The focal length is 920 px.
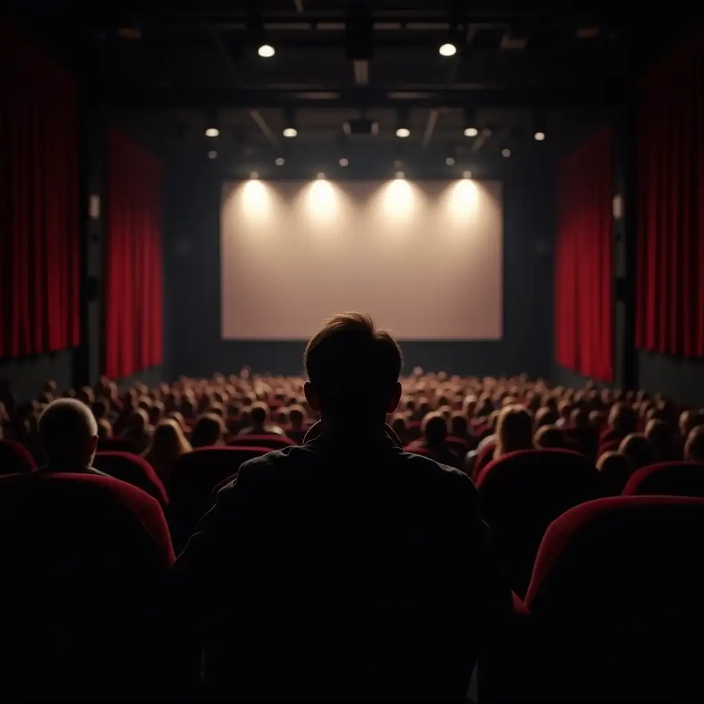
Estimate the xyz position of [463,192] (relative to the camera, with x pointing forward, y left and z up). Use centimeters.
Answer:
(2127, -258, 369)

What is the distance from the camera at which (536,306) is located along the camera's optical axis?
2255 centimetres

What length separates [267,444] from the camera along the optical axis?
497cm

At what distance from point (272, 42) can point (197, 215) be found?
12.4 metres

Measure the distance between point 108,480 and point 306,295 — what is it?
63.8ft

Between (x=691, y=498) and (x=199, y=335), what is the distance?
834 inches

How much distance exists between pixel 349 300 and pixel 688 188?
10117 mm

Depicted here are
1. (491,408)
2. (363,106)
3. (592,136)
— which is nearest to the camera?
(491,408)

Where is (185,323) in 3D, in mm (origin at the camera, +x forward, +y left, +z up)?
(22625, 4099, 701)

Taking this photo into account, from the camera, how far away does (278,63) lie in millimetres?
15133

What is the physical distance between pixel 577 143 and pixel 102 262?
9.90 metres

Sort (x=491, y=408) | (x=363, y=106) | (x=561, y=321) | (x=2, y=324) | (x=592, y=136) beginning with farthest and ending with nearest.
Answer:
(x=561, y=321) > (x=592, y=136) > (x=363, y=106) > (x=2, y=324) > (x=491, y=408)

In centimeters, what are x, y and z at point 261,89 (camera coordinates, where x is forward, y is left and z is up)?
(1462, 144, 417)

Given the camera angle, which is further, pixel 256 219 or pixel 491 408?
pixel 256 219

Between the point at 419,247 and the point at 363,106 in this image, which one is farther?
the point at 419,247

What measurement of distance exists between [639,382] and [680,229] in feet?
10.1

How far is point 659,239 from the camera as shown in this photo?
13812mm

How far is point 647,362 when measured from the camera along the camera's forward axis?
1455 cm

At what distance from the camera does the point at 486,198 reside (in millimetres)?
21281

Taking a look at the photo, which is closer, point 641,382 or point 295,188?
point 641,382

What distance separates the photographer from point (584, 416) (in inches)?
307

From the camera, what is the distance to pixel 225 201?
70.4 feet

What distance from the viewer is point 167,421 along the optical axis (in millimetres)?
5500
